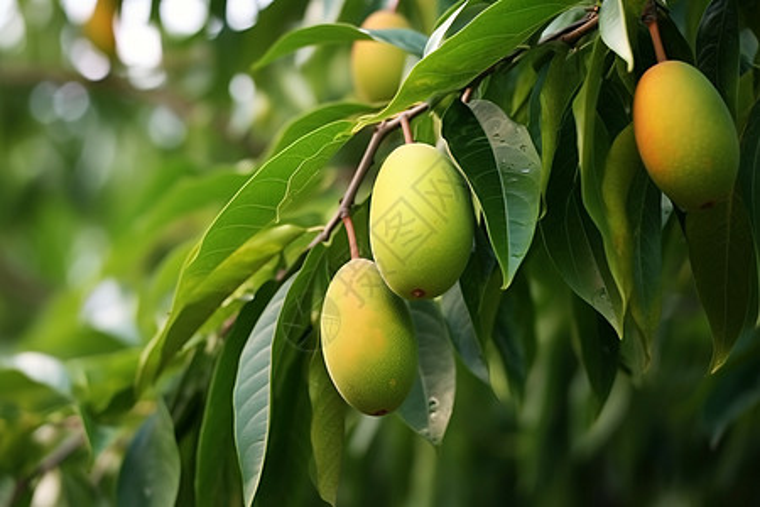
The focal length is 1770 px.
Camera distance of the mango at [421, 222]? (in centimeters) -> 109.5
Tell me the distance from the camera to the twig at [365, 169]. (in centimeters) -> 122.7
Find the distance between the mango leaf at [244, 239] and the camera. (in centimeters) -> 124.7
